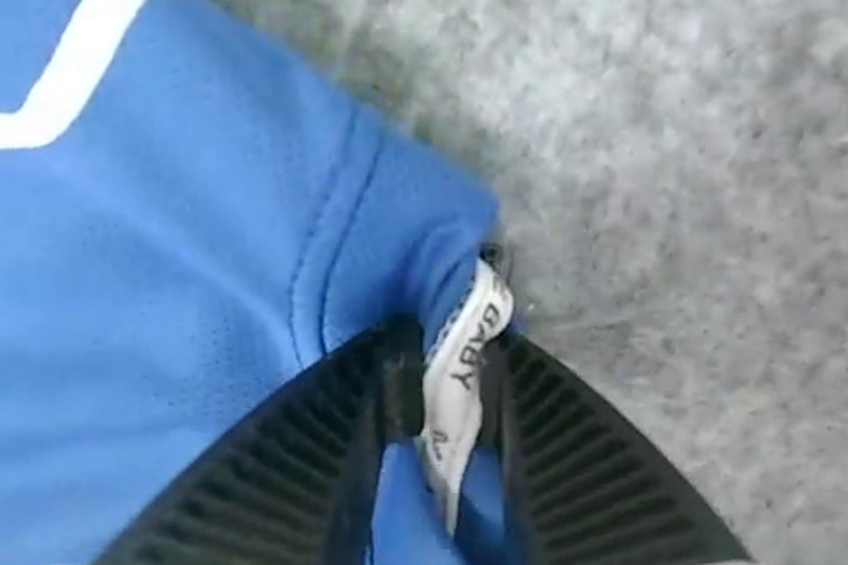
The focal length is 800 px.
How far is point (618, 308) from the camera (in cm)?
13.4
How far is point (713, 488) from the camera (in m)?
0.15
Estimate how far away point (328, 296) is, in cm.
12.4
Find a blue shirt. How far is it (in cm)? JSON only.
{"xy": [127, 315], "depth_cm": 12.3}
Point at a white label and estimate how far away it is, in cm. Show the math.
Location: (467, 315)
Edges: (430, 485), (489, 264)
Apparent span = √((489 − 430)² + (485 − 264)²) = 229 px
Real span ≈ 3.7 cm
Depth = focal length × real span ÷ apparent span = 800 × 3.7 ÷ 229 = 12.9 cm
